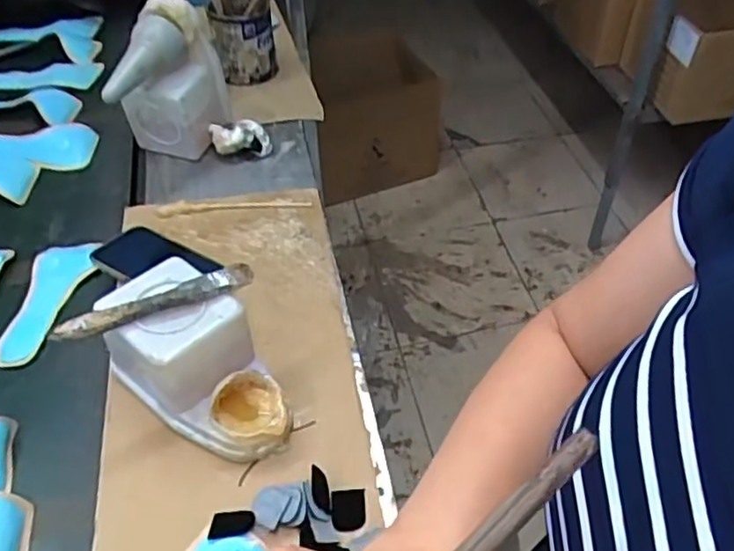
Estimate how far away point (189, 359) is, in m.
0.574
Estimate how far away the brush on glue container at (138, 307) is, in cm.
60.4
